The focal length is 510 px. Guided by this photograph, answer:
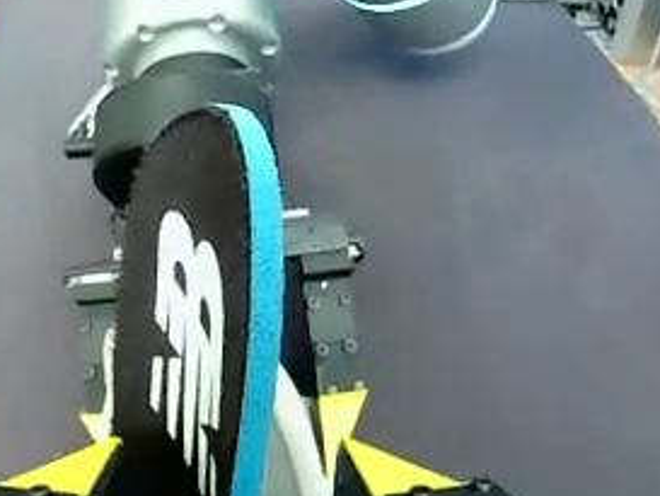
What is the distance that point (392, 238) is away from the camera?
0.987 ft

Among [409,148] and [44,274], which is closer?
[44,274]

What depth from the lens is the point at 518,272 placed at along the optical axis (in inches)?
11.31

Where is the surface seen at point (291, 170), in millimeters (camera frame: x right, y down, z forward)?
(-25, -50, 330)

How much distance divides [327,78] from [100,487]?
351mm

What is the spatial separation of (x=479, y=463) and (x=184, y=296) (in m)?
0.187

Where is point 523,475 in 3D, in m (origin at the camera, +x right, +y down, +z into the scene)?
(0.100, 0.110, 0.223)

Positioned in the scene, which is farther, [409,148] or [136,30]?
[409,148]

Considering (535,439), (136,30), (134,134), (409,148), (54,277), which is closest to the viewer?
(134,134)

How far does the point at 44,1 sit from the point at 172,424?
0.613 meters

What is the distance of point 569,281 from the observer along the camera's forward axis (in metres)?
0.283

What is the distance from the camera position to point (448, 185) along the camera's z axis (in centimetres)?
32.3

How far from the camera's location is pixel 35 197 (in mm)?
321

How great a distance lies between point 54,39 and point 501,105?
0.434 metres

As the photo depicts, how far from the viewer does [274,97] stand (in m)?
0.371

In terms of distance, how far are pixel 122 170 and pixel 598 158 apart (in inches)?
12.82

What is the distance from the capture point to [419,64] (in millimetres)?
396

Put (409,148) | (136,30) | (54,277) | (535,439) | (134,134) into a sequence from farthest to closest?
1. (409,148)
2. (54,277)
3. (535,439)
4. (136,30)
5. (134,134)

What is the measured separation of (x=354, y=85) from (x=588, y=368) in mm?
259

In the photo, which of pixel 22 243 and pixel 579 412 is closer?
pixel 579 412

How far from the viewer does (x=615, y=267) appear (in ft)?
0.946

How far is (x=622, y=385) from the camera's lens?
24.6 cm

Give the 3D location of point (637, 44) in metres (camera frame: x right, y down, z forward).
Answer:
(1.217, -0.754, 1.601)
